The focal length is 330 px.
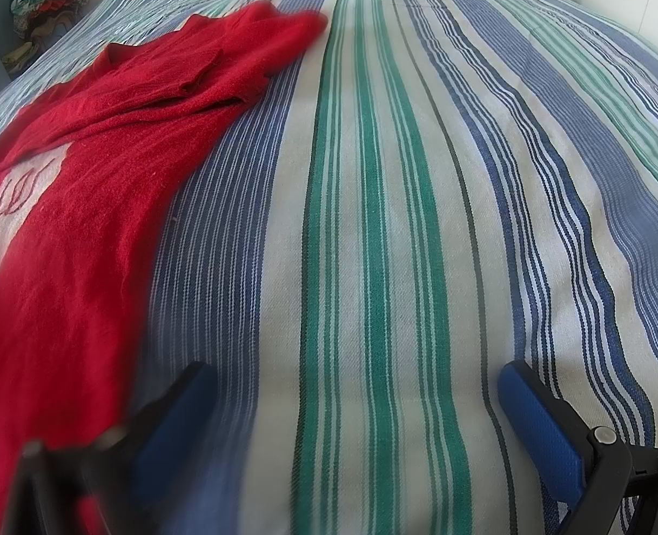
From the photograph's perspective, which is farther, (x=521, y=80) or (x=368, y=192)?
(x=521, y=80)

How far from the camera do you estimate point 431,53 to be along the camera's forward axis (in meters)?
0.196

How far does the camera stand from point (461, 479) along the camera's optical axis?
71mm

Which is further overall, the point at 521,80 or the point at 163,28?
the point at 163,28

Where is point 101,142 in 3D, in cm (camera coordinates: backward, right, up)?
(-15.9, -14.2, 7.6)

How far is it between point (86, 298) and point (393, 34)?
271 mm

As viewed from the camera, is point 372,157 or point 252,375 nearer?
point 252,375

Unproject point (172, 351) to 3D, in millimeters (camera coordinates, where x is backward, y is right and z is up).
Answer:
(-96, -50, -27)

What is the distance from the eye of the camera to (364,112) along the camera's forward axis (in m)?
0.155

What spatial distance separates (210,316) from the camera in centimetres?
10.1

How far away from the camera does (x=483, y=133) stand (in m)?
0.141

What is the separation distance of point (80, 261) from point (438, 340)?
0.441 feet

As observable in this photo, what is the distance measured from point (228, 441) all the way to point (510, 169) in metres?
0.149

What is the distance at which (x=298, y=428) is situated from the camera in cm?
8.3

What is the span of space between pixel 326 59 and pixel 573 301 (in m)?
0.205

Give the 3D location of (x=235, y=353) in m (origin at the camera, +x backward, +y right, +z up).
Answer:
(-0.096, -0.028, -0.026)

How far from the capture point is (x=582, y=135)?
14.0cm

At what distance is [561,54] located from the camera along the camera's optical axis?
0.663 feet

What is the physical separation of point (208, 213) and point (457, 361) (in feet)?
0.336

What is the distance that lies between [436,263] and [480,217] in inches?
1.10

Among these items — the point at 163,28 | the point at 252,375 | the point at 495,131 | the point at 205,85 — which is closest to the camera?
the point at 252,375

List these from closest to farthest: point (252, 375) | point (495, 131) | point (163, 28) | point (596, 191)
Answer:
point (252, 375), point (596, 191), point (495, 131), point (163, 28)

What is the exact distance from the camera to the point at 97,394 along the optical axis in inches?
3.06
